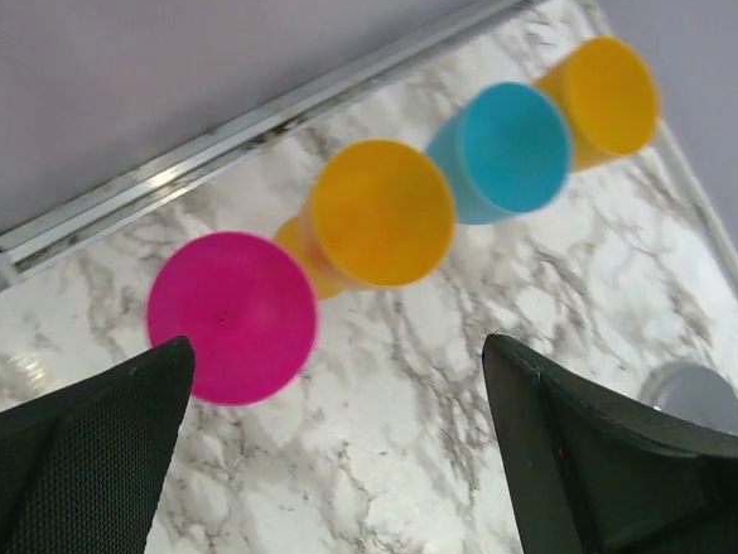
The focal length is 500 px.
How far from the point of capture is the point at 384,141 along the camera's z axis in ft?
0.896

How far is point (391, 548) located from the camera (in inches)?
16.48

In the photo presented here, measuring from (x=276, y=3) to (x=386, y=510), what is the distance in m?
0.394

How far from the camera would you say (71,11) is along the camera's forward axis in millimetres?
212

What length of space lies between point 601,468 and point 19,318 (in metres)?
0.390

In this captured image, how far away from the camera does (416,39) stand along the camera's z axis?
486 mm

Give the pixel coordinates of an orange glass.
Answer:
[380, 212]

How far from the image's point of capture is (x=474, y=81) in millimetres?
499

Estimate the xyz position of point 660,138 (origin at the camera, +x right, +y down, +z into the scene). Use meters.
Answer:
(0.342, -0.163, 0.582)

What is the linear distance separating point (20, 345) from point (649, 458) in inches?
15.67

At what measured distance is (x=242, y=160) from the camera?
0.420 meters

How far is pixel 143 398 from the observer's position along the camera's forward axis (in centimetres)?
11.1

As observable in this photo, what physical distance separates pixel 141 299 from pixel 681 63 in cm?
59.8

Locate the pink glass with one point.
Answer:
[232, 316]

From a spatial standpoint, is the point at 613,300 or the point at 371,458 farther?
the point at 613,300

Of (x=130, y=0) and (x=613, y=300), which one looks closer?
(x=130, y=0)

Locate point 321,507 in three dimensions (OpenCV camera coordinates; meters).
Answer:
(-0.040, 0.190, 0.402)

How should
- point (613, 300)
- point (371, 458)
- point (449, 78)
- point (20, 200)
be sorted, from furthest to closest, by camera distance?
point (613, 300)
point (449, 78)
point (371, 458)
point (20, 200)

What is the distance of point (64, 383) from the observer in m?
0.350
